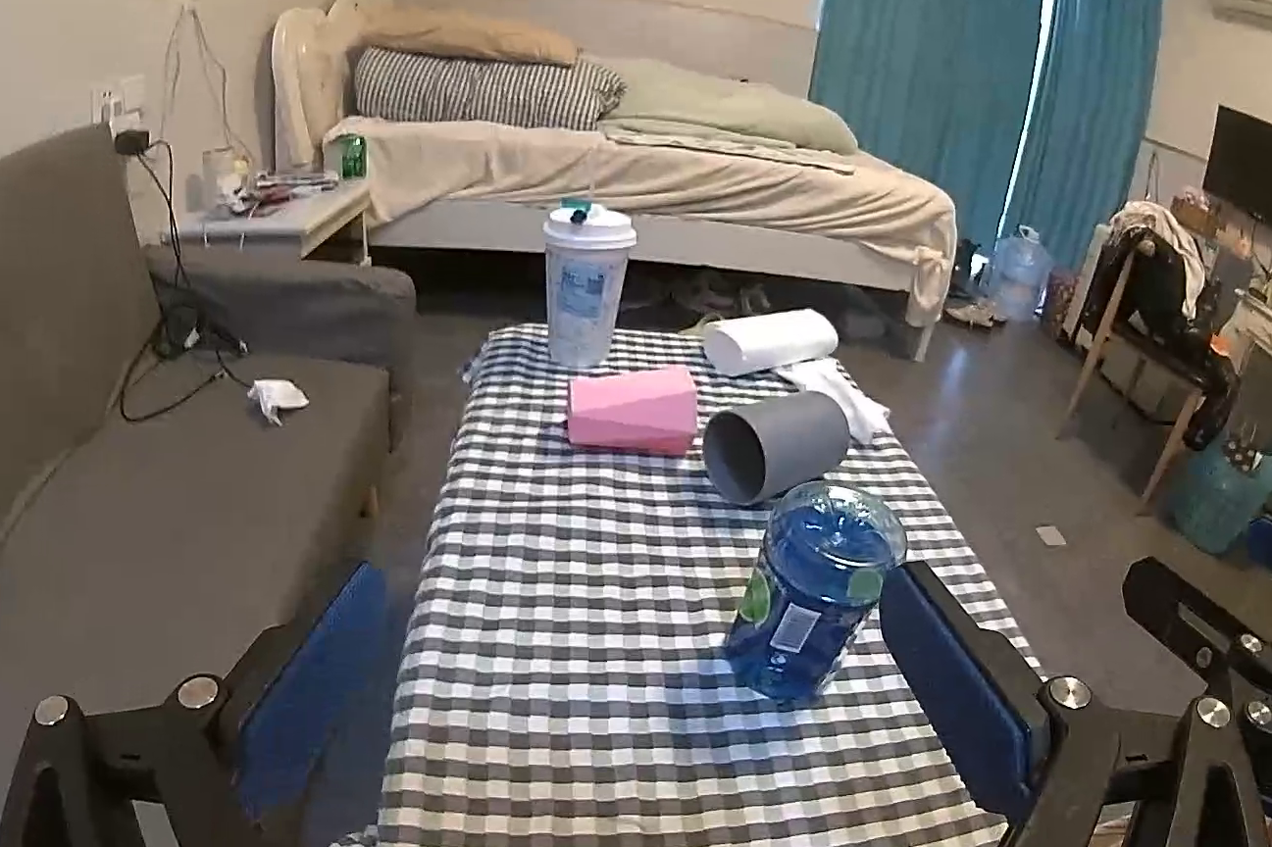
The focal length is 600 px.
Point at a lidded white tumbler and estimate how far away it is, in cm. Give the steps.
Position in the image: (585, 284)
Edges: (545, 283), (623, 283)
Size in pixels = 623 − 545 = 78 px
Physical size ≈ 7.2 cm
Depth = focal length × physical size / size in pixels = 600 × 7.2 / 78 = 55.4 cm
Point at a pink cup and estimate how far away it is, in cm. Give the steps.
Position in the image: (632, 413)
Edges: (567, 410), (696, 410)
Size in pixels = 696 − 567 = 129 px
Physical size ≈ 9.8 cm
Depth = focal length × physical size / size in pixels = 600 × 9.8 / 129 = 45.6 cm
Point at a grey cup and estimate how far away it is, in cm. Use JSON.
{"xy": [778, 446], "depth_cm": 41.2}
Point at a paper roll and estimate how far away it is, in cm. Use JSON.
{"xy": [773, 338], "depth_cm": 61.2}
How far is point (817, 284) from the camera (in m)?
2.23
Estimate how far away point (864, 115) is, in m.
2.95
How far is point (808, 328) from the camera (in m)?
0.63
